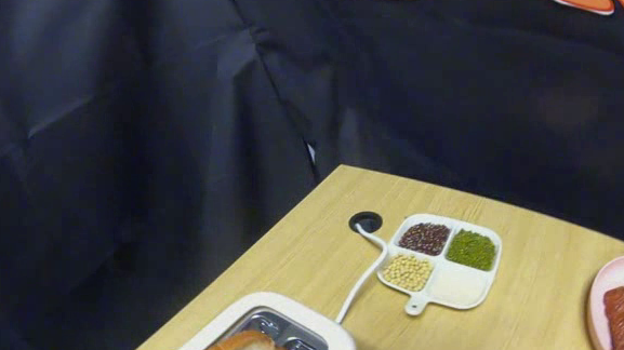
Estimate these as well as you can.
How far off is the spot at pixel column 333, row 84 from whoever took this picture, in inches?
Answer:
approximately 37.7 in
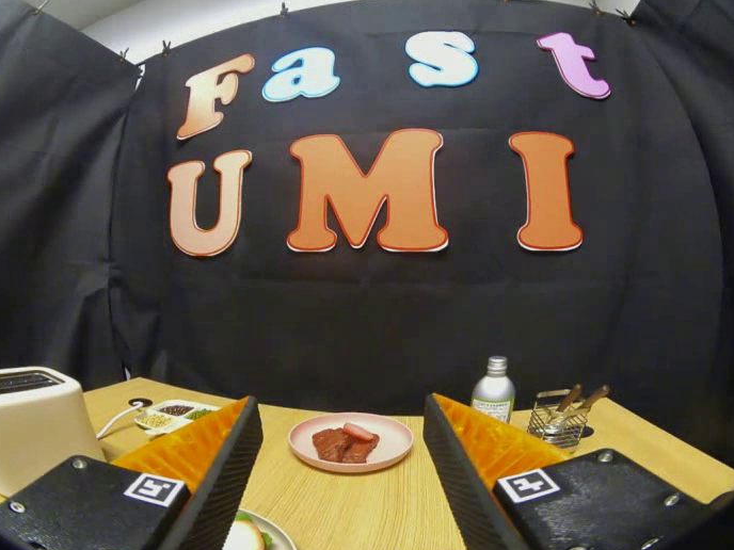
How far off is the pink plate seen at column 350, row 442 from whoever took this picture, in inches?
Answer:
approximately 19.2 in
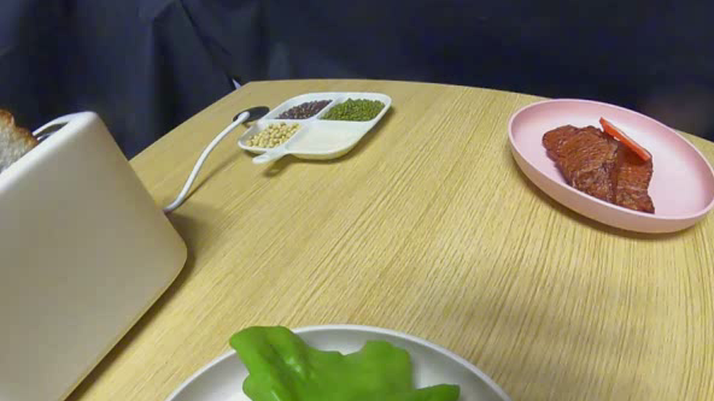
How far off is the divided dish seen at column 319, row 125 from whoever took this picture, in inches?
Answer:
approximately 17.8 in
